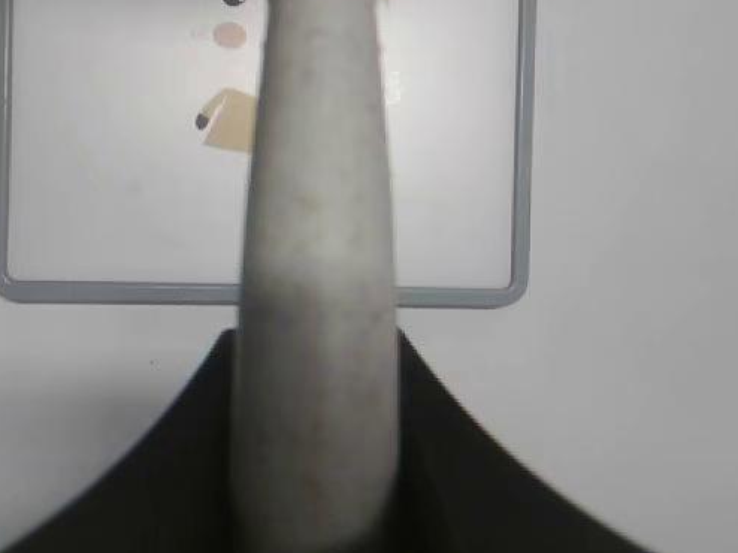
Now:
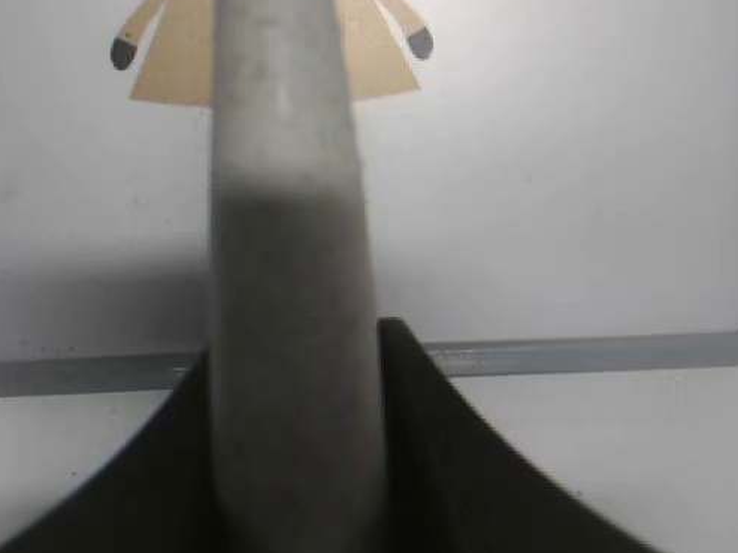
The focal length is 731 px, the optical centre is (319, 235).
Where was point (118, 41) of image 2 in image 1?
[200, 115]
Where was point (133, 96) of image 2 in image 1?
[205, 143]
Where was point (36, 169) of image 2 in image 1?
[148, 177]
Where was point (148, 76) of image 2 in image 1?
[214, 134]
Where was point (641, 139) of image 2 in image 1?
[458, 187]
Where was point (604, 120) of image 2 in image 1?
[441, 176]
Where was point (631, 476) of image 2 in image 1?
[451, 366]
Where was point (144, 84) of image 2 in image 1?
[211, 138]
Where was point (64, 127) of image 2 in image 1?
[166, 157]
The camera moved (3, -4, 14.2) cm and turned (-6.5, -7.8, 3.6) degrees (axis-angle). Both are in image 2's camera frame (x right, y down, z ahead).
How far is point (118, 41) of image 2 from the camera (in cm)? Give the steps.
Same point in image 1: (200, 115)
Lens distortion: small
With the camera's turn undone = (200, 115) rotated by (6.5, 7.8, -3.6) degrees = (289, 35)
Shift in x = 289 − 118 = 171 px
Pixels from centre = 289 − 319 = -30 px
Depth = (focal length × move right − pixels from centre × move ahead) ÷ shift = (731 × 3 − (-30) × 14.2) ÷ 171 = (2193 − (-426)) ÷ 171 = 2619 ÷ 171 = 15.3 cm
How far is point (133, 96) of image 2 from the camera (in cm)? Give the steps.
Same point in image 1: (205, 143)
Lens distortion: small
With the camera's turn undone = (205, 143) rotated by (6.5, 7.8, -3.6) degrees = (296, 63)
Shift in x = 296 − 133 = 163 px
Pixels from centre = 296 − 319 = -23 px
Depth = (focal length × move right − pixels from centre × move ahead) ÷ shift = (731 × 3 − (-23) × 14.2) ÷ 163 = (2193 − (-326.6)) ÷ 163 = 2519.6 ÷ 163 = 15.5 cm
